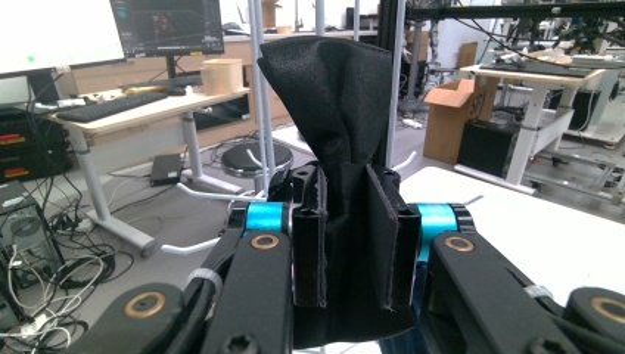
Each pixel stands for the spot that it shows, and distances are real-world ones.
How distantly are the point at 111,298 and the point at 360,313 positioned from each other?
1.449 m

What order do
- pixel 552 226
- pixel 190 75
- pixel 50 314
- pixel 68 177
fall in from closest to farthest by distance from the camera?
pixel 552 226 → pixel 50 314 → pixel 190 75 → pixel 68 177

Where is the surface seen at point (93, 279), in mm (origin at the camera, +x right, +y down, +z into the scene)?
(-885, 415, 1281)

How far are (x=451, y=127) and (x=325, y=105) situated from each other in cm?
233.0

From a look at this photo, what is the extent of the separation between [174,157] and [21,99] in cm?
103.6

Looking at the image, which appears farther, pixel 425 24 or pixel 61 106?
pixel 425 24

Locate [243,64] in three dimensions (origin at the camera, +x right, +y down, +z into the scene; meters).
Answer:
(-0.569, -0.930, 2.641)

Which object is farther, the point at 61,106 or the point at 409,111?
the point at 409,111

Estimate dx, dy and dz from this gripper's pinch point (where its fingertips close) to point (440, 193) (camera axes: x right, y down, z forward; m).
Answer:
(0.254, 0.028, 0.548)

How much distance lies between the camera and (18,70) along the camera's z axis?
1139 millimetres

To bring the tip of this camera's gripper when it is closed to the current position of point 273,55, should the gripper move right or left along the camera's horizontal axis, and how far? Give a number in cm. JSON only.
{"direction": "left", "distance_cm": 2.0}

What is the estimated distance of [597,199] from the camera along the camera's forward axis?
1.823 m

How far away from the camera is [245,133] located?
2915 millimetres

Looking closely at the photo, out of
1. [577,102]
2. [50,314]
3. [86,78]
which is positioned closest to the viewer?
[50,314]

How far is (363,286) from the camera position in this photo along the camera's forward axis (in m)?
0.087

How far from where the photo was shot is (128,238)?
1457 mm

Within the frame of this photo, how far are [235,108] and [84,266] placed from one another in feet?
5.973

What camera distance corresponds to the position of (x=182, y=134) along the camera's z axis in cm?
187.1

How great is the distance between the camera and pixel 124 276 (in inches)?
52.17

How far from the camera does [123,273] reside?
4.403 ft

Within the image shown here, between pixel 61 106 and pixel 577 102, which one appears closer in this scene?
pixel 61 106

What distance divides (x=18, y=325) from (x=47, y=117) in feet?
2.420

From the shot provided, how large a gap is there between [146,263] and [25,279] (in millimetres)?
416

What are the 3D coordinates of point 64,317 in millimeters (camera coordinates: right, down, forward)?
(-882, 501, 1126)

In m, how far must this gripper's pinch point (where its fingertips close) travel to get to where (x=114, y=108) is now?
1.380

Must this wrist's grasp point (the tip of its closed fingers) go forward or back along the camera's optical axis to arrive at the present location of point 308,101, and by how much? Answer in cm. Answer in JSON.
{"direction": "back", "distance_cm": 2.5}

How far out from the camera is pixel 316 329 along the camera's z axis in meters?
0.086
